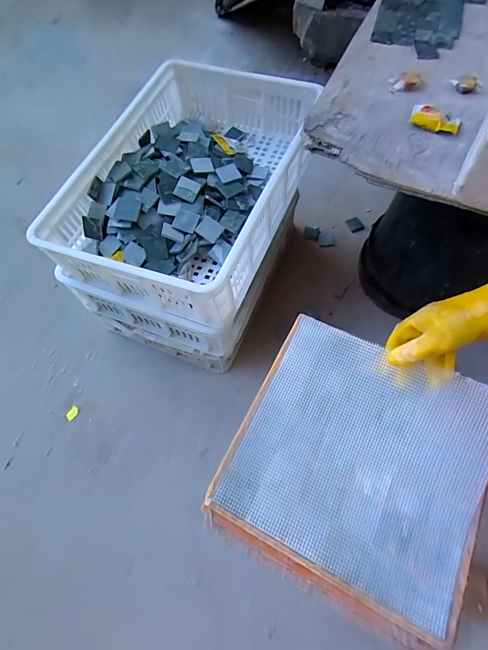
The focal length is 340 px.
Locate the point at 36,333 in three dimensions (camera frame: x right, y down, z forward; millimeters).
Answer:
(-613, 26, 1005)

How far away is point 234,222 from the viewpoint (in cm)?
75.0

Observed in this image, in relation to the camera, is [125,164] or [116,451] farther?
[116,451]

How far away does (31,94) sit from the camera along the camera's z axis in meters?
1.33

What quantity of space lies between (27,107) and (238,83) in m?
0.96

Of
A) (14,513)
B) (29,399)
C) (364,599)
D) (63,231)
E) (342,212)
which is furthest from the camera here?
(342,212)

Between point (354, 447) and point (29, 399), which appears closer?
point (354, 447)

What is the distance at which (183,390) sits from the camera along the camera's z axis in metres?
0.92

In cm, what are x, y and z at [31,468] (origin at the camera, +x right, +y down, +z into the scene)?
(-52.9, 35.8, 84.8)

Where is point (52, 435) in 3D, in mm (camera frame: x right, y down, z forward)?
(-500, 289, 890)

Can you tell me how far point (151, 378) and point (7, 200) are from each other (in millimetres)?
842

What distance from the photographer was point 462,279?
0.82 meters

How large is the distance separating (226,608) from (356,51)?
130.4 cm

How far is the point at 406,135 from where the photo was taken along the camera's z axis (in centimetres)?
65.6

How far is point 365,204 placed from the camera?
3.879 feet

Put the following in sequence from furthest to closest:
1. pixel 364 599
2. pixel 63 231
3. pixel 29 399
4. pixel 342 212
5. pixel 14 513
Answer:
pixel 342 212 → pixel 29 399 → pixel 14 513 → pixel 63 231 → pixel 364 599

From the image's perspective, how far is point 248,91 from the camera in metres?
0.85

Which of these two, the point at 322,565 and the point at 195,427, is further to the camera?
the point at 195,427

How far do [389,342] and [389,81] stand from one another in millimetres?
632

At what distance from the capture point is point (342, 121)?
672mm

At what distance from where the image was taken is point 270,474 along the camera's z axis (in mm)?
486

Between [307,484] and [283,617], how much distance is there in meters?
0.47

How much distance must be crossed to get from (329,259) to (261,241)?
41.9 cm
